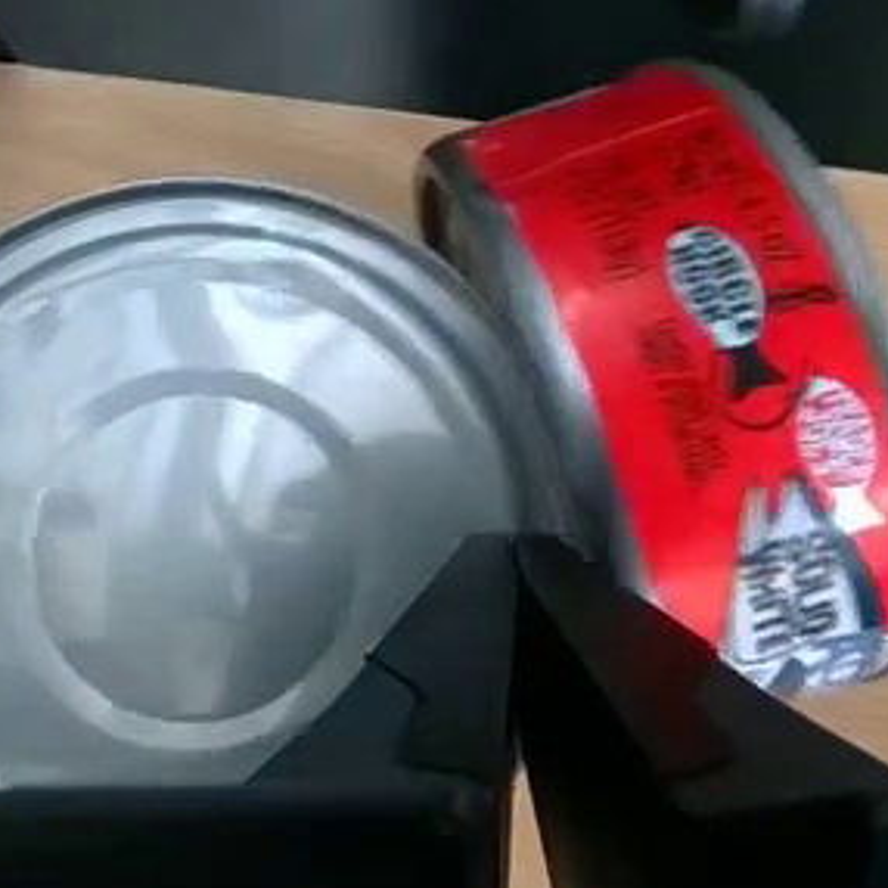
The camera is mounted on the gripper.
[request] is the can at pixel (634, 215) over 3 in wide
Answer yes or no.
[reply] No.
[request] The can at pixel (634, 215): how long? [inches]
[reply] 2.9 in.
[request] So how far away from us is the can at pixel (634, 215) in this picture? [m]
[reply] 0.107 m.
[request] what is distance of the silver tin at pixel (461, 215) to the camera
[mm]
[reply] 114 mm.
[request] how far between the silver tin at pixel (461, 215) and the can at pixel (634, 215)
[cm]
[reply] 1.9 cm.
